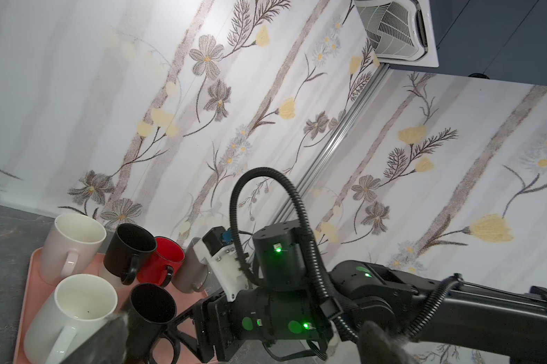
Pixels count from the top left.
(1) Should the robot shift its gripper right or left to close the space between the gripper and the white mug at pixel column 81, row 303?
A. left
B. right
Solution: A. left
(2) Would the handle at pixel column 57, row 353 require a move to the left to line up with the stationary gripper?
A. Yes
B. No
Solution: B. No
(3) Gripper should back off from the handle. Down or up in the image?
A. up
B. down
Solution: A. up
(4) Is advancing the gripper 8 centimeters too little to take its fingertips up to the handle?
A. No
B. Yes
Solution: B. Yes
